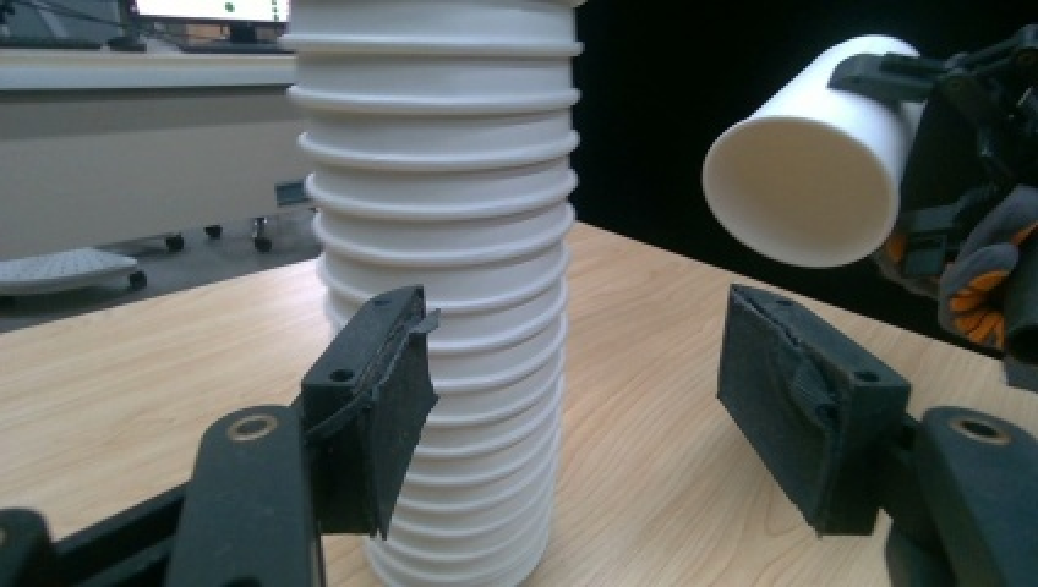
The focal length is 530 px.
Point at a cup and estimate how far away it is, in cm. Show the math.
Pixel: (806, 165)
Endpoints: (781, 92), (892, 229)
Apparent span = sqrt((892 - 781)**2 + (229 - 92)**2) = 176 px
Physical span ~ 8.0 cm
Distance from the camera = focal length * physical span / apparent span = 530 * 8.0 / 176 = 24.1 cm
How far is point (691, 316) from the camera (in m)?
0.456
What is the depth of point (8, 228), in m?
1.155
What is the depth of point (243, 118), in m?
1.359
